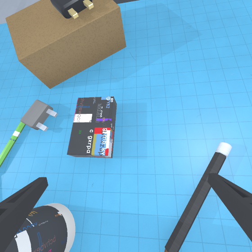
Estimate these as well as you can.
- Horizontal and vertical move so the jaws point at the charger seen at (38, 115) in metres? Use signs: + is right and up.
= [-0.116, 0.020]
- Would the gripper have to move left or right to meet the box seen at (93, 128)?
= left
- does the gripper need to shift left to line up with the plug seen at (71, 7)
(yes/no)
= Yes
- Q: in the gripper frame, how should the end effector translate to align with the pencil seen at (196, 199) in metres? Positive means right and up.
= [0.064, -0.042]
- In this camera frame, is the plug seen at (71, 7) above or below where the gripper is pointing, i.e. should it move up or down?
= up
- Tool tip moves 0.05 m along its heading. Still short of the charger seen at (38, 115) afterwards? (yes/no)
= Yes
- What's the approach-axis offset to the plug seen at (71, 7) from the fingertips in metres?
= 0.124
